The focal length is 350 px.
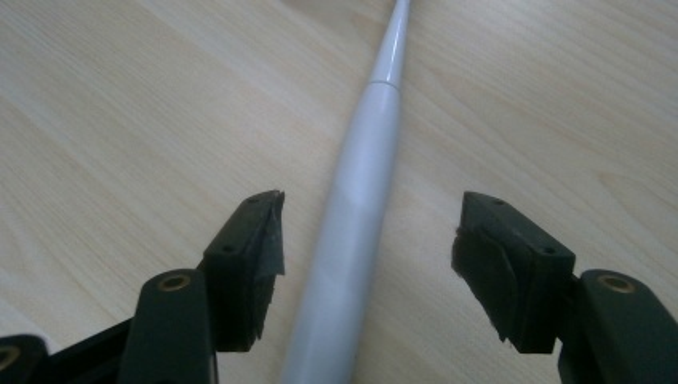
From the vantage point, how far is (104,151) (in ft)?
0.558

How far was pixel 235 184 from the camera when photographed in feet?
0.546

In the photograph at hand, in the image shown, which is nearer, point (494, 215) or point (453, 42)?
point (494, 215)

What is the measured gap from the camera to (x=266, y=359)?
14.7 cm

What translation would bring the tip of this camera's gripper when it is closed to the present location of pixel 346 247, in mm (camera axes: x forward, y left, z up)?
(31, 5, -14)

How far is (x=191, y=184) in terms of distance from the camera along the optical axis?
16.6 centimetres

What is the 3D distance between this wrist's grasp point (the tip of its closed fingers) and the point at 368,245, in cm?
3.7

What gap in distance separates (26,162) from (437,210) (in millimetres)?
201

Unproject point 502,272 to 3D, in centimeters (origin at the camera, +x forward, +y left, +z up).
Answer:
(7.9, -3.8, -1.8)

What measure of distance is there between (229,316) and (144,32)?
18.4 cm

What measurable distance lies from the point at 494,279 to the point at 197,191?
0.443 feet

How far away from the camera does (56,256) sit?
6.17 inches

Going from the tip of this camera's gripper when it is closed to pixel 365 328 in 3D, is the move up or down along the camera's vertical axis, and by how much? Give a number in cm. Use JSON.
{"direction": "down", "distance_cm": 5.1}

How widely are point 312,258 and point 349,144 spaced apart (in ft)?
0.177

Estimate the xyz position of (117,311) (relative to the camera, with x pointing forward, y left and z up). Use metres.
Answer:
(0.151, 0.096, -0.052)

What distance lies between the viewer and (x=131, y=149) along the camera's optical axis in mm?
170

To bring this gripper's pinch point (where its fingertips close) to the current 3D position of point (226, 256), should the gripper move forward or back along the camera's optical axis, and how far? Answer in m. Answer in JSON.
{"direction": "back", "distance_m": 0.046}

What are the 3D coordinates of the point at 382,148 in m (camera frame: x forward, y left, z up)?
(0.159, -0.021, 0.021)

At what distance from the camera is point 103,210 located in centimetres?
16.2

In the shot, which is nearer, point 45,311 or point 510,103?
point 45,311

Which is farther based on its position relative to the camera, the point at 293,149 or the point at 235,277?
the point at 293,149

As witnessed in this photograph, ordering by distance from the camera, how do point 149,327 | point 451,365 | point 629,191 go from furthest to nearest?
point 629,191
point 451,365
point 149,327

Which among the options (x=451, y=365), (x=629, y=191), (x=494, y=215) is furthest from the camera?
(x=629, y=191)

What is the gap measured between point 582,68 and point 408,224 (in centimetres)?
13.0

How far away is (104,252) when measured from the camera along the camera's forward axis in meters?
0.158

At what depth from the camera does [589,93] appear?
18.1cm

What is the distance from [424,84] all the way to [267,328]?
0.142 metres
